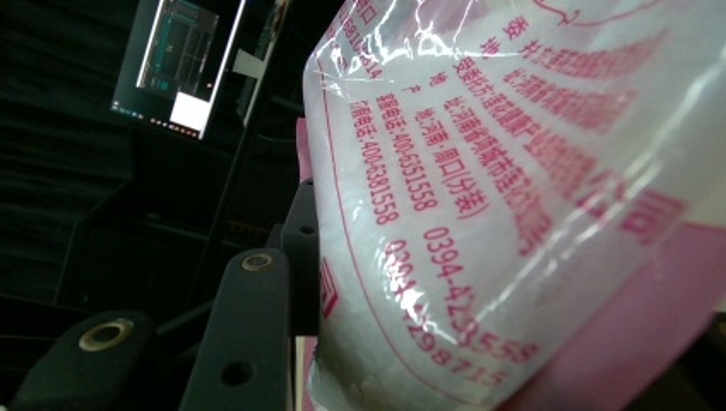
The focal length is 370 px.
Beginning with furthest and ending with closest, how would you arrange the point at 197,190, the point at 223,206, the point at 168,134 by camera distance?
the point at 197,190 > the point at 168,134 > the point at 223,206

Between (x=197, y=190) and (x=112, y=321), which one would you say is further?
(x=197, y=190)

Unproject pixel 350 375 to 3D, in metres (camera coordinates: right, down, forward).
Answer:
(-0.002, 0.033, 0.072)

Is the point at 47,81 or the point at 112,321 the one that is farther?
the point at 47,81

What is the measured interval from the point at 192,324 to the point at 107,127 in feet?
7.878

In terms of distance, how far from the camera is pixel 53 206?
204.7 cm

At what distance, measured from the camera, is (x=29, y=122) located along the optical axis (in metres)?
1.922

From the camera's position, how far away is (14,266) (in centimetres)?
207.2

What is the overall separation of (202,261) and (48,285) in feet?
4.941

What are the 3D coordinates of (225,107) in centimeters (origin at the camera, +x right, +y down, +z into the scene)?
(-66.4, -47.7, 178.9)

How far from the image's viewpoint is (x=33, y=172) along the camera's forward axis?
198.4 centimetres

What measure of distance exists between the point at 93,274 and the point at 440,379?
6.333ft

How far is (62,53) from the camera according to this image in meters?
1.869

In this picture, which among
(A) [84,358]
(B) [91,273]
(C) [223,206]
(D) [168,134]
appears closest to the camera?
(A) [84,358]

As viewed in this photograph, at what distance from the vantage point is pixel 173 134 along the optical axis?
178.4cm

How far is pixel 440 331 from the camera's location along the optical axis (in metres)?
0.061

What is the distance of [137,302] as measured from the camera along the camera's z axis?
1637 mm

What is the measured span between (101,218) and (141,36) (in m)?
0.830

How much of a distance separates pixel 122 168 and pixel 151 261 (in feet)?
2.459

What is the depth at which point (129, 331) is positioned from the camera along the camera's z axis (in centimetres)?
6.1

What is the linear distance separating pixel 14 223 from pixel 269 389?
274.1 cm

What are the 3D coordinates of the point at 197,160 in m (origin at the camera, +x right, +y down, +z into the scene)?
(-0.858, -0.238, 1.926)

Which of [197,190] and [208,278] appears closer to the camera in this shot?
[208,278]
